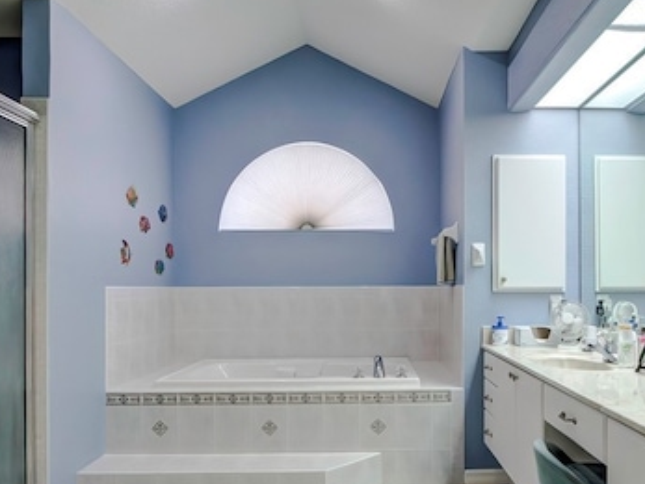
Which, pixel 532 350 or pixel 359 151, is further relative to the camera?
pixel 359 151

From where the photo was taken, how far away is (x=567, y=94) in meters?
2.67

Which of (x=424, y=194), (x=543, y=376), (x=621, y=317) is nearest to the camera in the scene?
(x=543, y=376)

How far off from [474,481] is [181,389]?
1898mm

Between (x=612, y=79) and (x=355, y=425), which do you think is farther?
(x=355, y=425)

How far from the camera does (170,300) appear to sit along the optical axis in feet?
13.4

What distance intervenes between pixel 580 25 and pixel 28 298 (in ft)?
9.40

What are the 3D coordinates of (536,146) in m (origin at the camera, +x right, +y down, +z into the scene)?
(1.36, -0.60, 2.93)

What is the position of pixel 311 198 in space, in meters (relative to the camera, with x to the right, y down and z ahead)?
(-0.06, -0.36, 4.24)

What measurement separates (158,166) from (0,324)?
1833mm

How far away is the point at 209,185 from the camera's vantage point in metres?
4.27

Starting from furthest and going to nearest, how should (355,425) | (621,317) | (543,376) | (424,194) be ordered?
(424,194), (355,425), (621,317), (543,376)

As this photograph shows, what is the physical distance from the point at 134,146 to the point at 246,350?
1743 mm

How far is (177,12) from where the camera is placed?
3257mm

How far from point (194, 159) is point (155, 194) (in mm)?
545

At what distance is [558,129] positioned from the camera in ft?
9.50

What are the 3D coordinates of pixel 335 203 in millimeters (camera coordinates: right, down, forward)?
(146, -311, 4199)

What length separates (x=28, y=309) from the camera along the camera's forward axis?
2611 millimetres

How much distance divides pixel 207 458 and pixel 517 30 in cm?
312

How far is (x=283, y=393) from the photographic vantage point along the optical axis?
2.96 metres

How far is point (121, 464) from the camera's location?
2847 mm

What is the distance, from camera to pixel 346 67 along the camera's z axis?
4236 mm

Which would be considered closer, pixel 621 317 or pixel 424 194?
pixel 621 317
